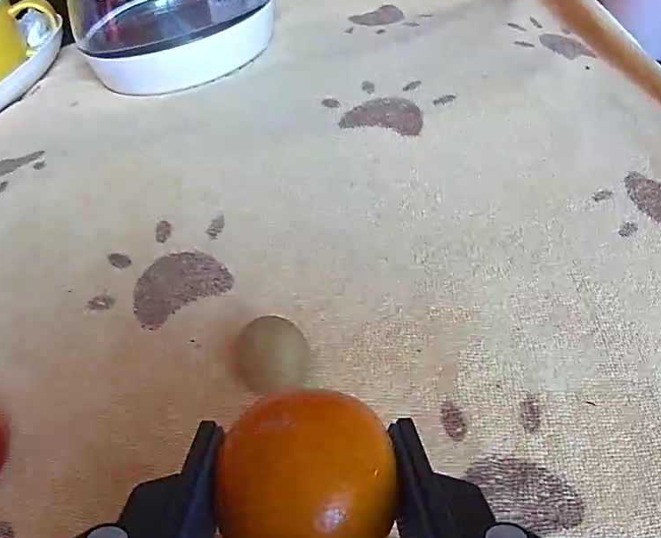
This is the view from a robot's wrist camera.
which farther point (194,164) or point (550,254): Point (194,164).
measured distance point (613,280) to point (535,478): 10 cm.
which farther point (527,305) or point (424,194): Point (424,194).
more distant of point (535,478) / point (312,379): Point (312,379).
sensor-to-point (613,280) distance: 21 cm.
